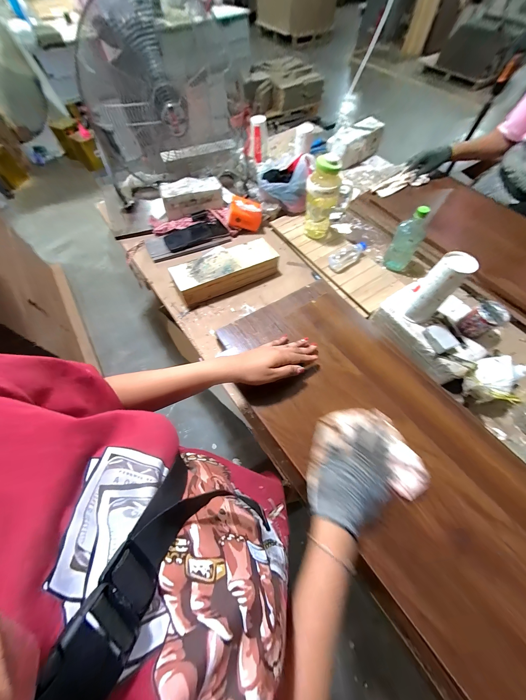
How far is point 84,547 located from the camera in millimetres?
154

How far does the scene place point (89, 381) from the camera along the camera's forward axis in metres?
0.341

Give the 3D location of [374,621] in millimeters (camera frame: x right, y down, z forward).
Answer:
(520, 1270, 1109)

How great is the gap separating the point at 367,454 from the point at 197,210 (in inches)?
41.17

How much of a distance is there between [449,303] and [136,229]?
1110 mm

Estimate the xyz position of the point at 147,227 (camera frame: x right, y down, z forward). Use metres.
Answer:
(-0.456, -0.488, 0.941)

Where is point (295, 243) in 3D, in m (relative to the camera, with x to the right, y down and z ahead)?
(0.126, -0.412, 0.916)

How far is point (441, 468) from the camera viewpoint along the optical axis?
1.321 feet

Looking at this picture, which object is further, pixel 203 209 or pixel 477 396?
pixel 203 209

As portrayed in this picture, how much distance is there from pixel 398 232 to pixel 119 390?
89.4 cm

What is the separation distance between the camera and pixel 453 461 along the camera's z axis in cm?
41.0

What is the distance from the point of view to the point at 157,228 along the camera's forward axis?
0.945m

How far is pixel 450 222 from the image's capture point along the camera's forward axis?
102.2cm

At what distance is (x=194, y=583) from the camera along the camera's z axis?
177mm

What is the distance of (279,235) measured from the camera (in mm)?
930

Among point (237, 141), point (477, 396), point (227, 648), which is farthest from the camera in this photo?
point (237, 141)

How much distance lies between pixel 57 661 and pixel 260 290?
2.592 feet

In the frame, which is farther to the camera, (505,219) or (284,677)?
(505,219)

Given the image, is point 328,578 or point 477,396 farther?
point 477,396

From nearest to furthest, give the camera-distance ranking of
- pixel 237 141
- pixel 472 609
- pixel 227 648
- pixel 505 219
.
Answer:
pixel 227 648, pixel 472 609, pixel 505 219, pixel 237 141

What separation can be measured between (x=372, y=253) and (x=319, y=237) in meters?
0.212

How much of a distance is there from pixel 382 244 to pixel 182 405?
4.283 feet

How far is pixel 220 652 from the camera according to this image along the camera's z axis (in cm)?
15.2
